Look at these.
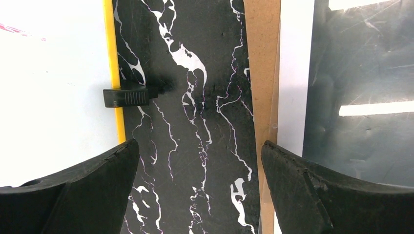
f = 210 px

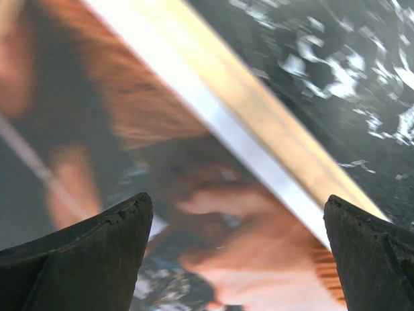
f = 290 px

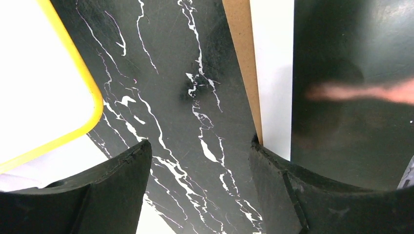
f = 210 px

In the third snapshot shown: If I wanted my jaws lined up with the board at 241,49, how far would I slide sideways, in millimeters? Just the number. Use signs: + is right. 22
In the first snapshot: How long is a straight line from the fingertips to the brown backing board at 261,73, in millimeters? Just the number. 63
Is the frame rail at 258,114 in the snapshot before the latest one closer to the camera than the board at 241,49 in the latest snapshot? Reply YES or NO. NO
